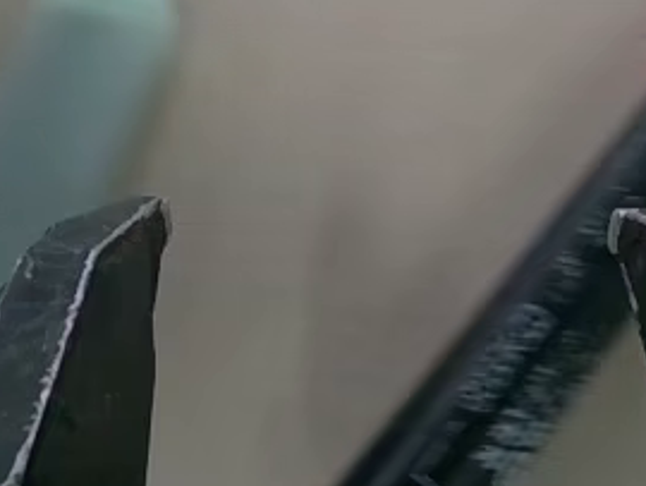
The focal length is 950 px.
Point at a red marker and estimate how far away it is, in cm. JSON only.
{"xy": [573, 298], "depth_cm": 12.7}
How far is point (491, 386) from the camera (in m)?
0.123
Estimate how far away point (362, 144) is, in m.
0.151
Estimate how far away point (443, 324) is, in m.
0.138
